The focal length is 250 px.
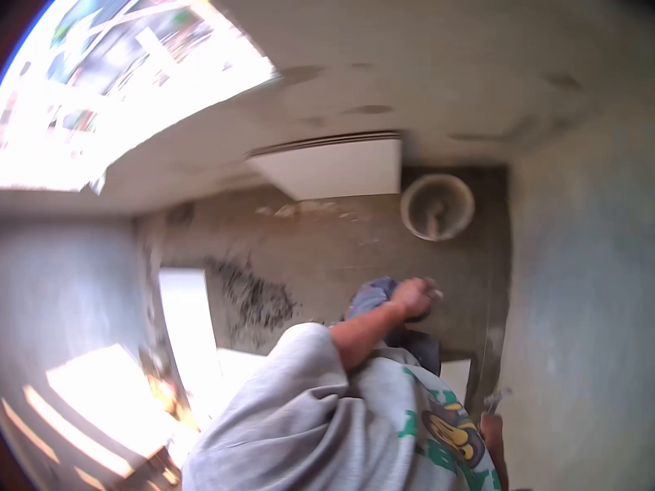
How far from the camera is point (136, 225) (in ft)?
5.069

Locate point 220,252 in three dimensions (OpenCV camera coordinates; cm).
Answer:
(-66.0, 3.7, 144.8)

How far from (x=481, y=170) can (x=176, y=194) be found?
1.602 meters

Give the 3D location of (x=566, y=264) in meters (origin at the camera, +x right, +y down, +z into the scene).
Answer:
(0.738, 0.055, 0.515)

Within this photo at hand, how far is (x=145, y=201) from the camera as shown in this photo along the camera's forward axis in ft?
4.343

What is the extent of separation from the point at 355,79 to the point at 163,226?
1.742 metres

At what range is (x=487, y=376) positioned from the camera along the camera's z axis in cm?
104.4

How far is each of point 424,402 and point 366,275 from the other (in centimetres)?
101.1

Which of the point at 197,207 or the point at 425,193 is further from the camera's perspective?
the point at 197,207

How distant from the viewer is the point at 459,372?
1.091m

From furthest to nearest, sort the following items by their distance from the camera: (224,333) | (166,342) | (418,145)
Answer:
(166,342), (224,333), (418,145)

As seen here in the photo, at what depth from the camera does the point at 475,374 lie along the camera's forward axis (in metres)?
1.066

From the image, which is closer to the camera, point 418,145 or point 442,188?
point 418,145

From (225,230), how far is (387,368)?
1347mm

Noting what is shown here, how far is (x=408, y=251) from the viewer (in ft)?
4.015

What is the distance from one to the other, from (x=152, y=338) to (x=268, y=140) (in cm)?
200.3

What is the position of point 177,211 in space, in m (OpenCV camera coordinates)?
(-1.025, -0.235, 1.482)

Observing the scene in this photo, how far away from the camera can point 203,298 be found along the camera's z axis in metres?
1.479

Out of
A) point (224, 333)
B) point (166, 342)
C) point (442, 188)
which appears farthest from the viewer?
point (166, 342)

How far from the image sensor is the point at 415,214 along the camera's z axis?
981 millimetres

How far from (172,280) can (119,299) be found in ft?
2.478

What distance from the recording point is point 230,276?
1.419m
